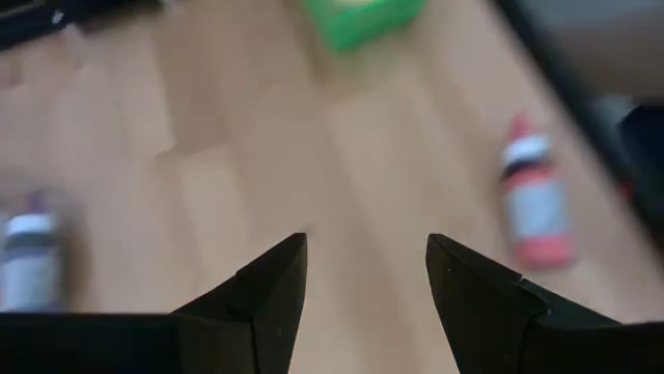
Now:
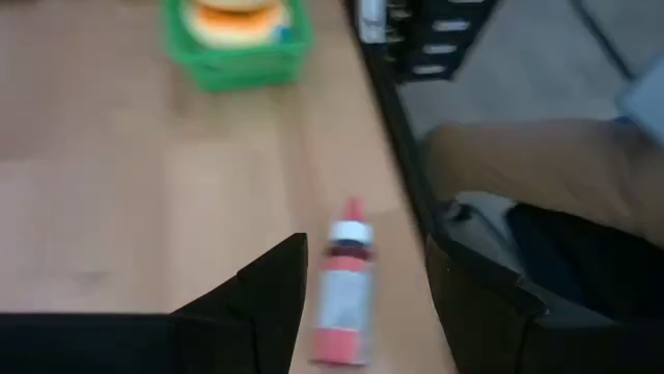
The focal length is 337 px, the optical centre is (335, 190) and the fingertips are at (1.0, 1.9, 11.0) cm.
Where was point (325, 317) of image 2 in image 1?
[523, 229]
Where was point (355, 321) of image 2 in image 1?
[554, 227]
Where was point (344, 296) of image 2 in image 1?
[536, 208]
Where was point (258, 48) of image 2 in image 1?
out of view
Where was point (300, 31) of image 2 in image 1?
out of view
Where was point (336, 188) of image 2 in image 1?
[493, 112]
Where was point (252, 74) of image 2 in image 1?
[381, 20]
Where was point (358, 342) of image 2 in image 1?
[562, 243]
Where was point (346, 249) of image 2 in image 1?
[523, 166]
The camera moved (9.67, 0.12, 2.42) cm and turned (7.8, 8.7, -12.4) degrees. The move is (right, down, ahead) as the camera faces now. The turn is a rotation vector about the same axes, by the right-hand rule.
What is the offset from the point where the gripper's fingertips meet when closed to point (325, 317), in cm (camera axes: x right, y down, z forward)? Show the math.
In image 1: (523, 229)
Lens distortion: small
Corrected for the turn = (523, 229) rotated by (-7.8, -8.7, 12.4) degrees = (449, 305)
Shift in x = 449 - 325 = 124 px
Pixels from centre = 449 - 335 = 114 px
Depth = (focal length * move right - pixels from centre * move ahead) / shift = (337 * 9.67 - 114 * 2.42) / 124 = (3258.79 - 275.88) / 124 = 2982.91 / 124 = 24.1 cm
Right of the camera = (x - centre x) * depth / focal length = (325 - 335) * 24.1 / 337 = -0.7 cm
Down from the camera = (y - centre y) * depth / focal length = (317 - 190) * 24.1 / 337 = 9.1 cm
From the fingertips = (right, down, depth) - fingertips = (-0.7, 9.1, 24.1) - (1.0, 1.9, 11.0) = (-1.7, 7.2, 13.1) cm
Would closing now pinch that exact spot? no
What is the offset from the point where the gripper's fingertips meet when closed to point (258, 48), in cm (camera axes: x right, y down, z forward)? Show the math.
In image 1: out of view, so can't triangulate
Depth ~ 27.5 cm
Right of the camera = (x - centre x) * depth / focal length = (258 - 335) * 27.5 / 337 = -6.3 cm
Down from the camera = (y - centre y) * depth / focal length = (48 - 190) * 27.5 / 337 = -11.6 cm
From the fingertips = (right, down, depth) - fingertips = (-6.3, -11.6, 27.5) - (1.0, 1.9, 11.0) = (-7.3, -13.5, 16.5) cm
Would closing now pinch that exact spot? no
